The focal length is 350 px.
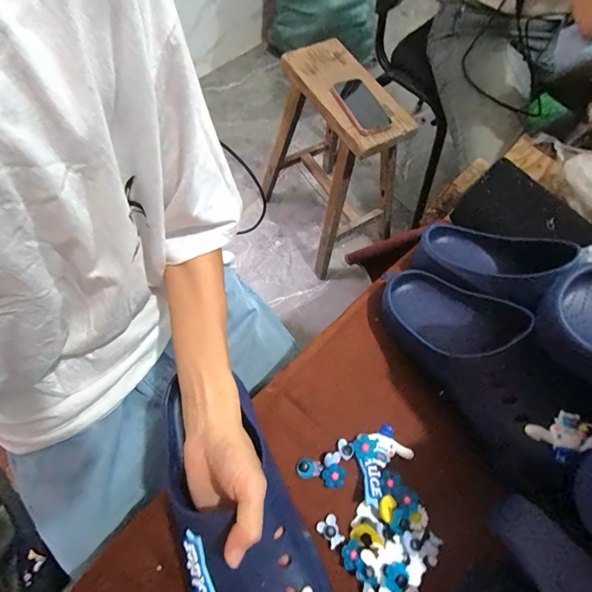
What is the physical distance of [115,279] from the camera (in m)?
0.299

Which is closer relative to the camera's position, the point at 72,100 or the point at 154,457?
the point at 72,100

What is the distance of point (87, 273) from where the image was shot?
286 millimetres

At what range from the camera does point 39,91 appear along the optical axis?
18.2cm

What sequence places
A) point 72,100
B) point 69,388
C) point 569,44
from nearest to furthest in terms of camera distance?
point 72,100, point 69,388, point 569,44

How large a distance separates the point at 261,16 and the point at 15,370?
1.952 m

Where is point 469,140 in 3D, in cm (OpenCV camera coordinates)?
(43.5, -38.8, 88.5)

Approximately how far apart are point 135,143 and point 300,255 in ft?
3.295

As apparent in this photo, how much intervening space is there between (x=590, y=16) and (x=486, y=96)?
204 mm

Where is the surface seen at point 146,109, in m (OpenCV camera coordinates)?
(-0.098, -0.123, 0.233)

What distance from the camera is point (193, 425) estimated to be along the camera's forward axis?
1.002 feet

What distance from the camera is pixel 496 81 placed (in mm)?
841

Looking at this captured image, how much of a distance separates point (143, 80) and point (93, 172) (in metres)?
0.066

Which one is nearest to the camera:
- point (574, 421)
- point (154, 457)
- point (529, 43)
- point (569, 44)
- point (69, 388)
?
point (574, 421)

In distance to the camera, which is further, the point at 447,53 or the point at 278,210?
the point at 278,210

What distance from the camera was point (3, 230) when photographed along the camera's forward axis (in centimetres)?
20.4

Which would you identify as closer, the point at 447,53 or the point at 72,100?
the point at 72,100

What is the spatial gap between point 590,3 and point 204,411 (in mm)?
1010

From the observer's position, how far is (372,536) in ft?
1.118

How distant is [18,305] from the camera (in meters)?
0.258

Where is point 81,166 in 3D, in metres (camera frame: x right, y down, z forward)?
(-0.134, -0.081, 0.221)

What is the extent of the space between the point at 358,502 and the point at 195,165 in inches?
14.32

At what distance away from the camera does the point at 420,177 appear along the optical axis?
143.6cm
